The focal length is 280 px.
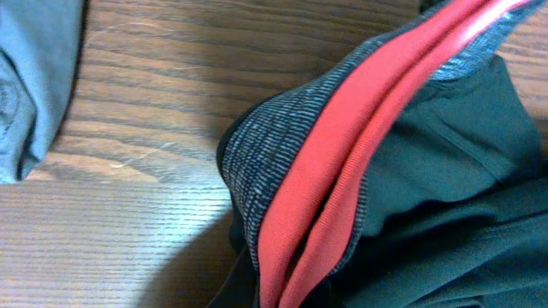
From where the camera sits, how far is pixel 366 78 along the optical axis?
72 millimetres

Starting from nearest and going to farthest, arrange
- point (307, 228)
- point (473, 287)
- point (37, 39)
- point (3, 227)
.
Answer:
1. point (307, 228)
2. point (37, 39)
3. point (3, 227)
4. point (473, 287)

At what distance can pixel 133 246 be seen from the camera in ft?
0.576

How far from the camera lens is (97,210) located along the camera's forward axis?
17.0 centimetres

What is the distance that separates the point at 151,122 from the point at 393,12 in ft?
0.529

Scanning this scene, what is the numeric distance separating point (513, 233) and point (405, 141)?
9.8cm

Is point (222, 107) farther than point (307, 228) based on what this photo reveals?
Yes

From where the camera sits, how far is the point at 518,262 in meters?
0.195

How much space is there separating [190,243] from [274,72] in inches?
4.73

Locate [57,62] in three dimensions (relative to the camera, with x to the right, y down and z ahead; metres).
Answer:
(-0.112, -0.047, 0.140)

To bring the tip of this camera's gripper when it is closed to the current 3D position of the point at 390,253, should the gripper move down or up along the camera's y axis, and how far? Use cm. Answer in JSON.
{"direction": "down", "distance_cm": 3.1}

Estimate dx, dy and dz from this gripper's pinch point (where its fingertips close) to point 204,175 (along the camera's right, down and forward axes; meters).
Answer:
(-0.044, -0.020, 0.078)

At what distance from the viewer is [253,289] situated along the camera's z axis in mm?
62

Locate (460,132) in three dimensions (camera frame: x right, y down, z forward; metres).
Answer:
(0.119, -0.015, 0.179)

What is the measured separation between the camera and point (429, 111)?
0.176m

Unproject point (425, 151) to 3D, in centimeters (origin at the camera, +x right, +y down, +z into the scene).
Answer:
(9.5, -0.2, 17.5)

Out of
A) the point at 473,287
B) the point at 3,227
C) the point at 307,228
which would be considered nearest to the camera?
the point at 307,228

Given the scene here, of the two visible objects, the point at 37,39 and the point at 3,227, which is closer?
the point at 37,39

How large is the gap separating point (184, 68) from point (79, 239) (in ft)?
0.410

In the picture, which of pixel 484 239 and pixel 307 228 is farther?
pixel 484 239

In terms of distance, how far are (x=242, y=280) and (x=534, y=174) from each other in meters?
0.225

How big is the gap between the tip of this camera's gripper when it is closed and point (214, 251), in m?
0.099

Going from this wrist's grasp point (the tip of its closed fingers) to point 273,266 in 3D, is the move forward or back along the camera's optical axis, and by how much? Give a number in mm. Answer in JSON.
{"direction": "back", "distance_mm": 26}

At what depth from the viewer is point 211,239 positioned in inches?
7.06

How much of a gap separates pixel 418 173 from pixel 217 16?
15.5cm

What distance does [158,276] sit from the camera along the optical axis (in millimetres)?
180

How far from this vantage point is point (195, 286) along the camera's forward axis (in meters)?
0.183
